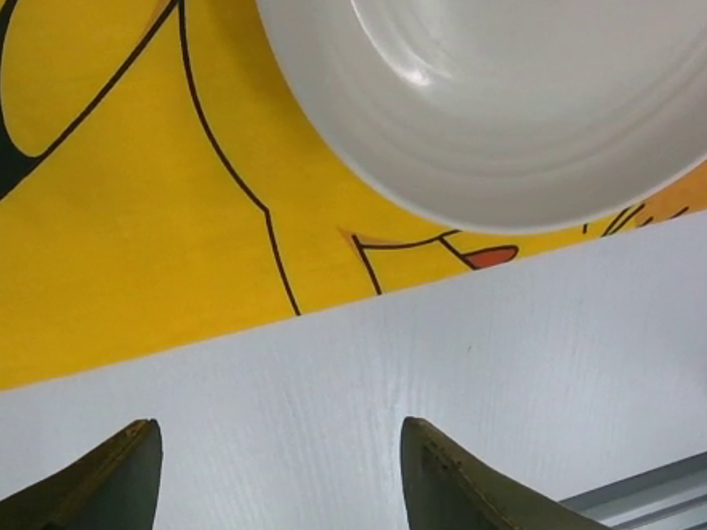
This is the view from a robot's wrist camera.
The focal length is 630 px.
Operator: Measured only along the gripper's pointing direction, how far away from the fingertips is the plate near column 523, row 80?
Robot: 4.8 in.
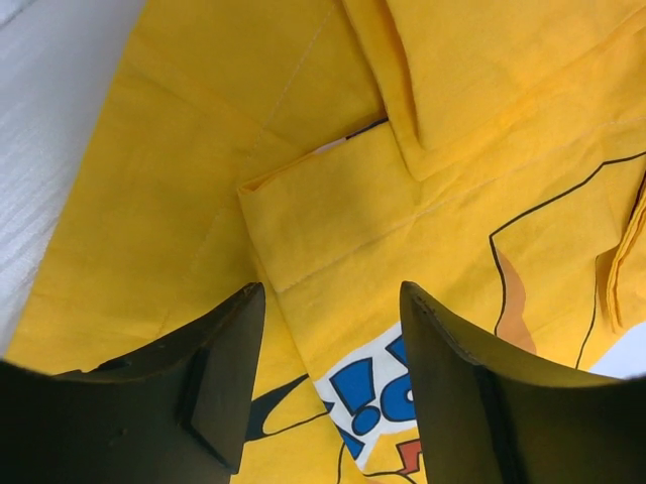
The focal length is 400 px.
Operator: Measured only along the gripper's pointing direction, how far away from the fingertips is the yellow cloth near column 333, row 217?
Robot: 1.0 in.
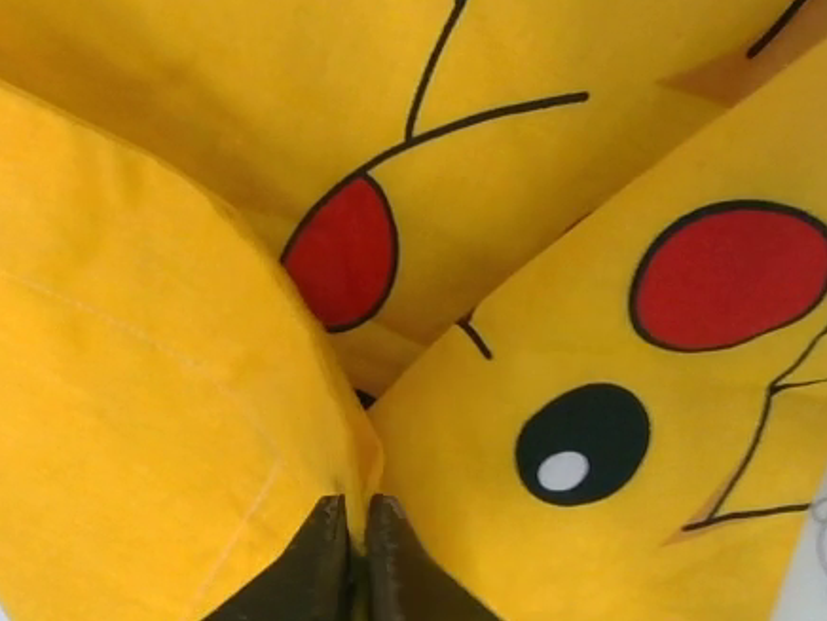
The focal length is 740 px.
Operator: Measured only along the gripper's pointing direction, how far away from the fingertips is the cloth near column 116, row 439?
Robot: 1.7 in.
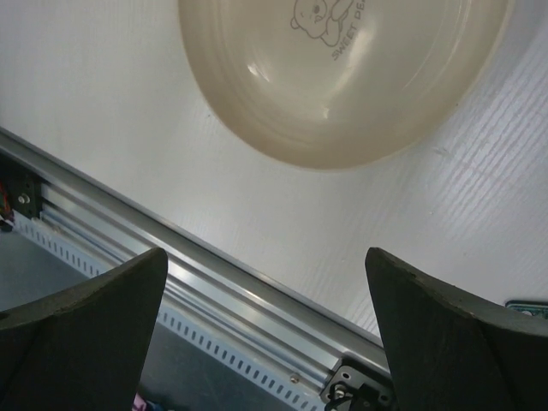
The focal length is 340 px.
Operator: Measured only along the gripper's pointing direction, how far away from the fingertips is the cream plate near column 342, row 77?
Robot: 5.2 in.
